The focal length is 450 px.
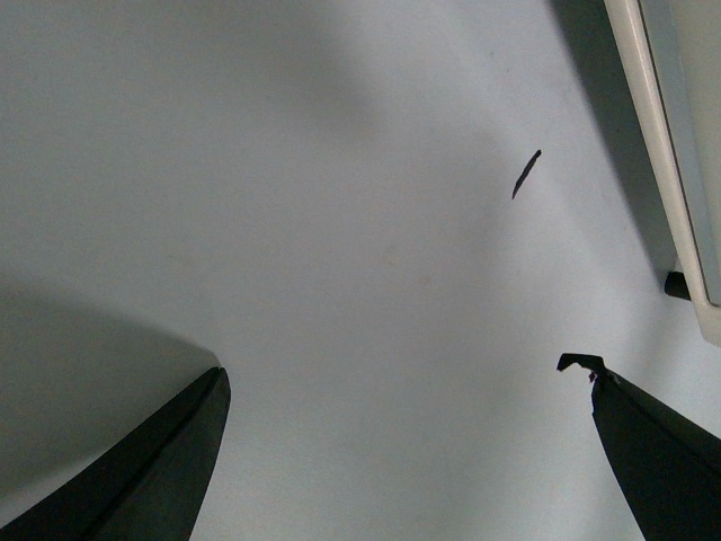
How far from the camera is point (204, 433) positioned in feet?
0.277

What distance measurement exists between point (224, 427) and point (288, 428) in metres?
0.019

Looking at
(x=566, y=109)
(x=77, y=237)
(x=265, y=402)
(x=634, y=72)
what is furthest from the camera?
(x=566, y=109)

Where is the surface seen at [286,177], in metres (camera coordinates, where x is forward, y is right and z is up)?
(0.104, -0.017, 0.023)

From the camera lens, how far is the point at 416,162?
0.425 feet

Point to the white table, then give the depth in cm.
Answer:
[283, 203], 10.5 cm

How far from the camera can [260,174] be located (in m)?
0.100

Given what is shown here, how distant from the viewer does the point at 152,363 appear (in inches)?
3.65

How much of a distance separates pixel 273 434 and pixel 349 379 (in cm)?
2.6

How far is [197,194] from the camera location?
0.304 ft

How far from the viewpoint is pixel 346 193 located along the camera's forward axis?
0.116 meters

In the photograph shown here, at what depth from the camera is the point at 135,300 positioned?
8.9 cm

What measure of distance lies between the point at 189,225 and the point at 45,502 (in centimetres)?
5.3

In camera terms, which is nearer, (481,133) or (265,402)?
(265,402)

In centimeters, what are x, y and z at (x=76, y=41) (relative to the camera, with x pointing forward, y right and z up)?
(7.6, -4.8, 4.0)

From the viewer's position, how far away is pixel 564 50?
0.169 m

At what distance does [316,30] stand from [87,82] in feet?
0.163

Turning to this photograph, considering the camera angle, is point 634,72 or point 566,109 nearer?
point 634,72
